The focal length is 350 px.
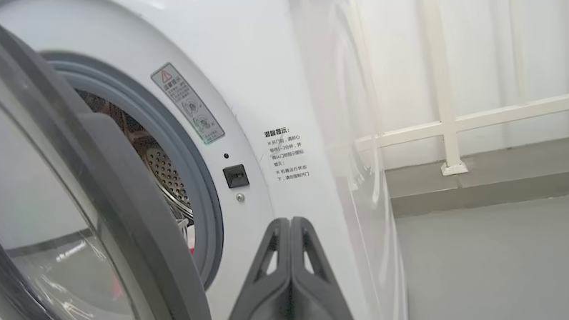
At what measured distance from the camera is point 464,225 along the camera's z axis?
0.940 metres

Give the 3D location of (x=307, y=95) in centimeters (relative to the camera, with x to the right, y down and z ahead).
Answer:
(1.8, -5.2, 28.2)

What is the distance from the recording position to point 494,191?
0.985 meters

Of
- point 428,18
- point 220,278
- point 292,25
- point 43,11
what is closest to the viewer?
point 292,25

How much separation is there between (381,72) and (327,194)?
0.904 meters

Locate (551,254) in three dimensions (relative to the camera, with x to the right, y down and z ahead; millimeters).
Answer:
(576, 204, 748)

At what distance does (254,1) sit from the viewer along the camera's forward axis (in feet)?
0.875

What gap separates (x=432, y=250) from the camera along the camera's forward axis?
0.884 m

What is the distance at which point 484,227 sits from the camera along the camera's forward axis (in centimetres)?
90.3

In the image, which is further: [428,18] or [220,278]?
[428,18]

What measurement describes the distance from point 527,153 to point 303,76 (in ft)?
3.636

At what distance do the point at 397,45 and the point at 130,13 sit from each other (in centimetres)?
93.3

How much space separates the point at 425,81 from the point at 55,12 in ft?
3.299

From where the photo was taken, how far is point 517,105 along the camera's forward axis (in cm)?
99.4

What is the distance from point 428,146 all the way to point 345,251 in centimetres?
95.5

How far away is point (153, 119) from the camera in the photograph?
34.6 centimetres

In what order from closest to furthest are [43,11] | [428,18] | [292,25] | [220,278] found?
1. [292,25]
2. [43,11]
3. [220,278]
4. [428,18]

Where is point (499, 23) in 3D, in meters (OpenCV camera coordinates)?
(0.617, -0.394, 1.014)

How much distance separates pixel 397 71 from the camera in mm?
1100

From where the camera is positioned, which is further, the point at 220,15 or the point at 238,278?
the point at 238,278

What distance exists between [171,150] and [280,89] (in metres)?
0.136

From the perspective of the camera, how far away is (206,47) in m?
0.290

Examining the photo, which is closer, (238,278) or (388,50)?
(238,278)
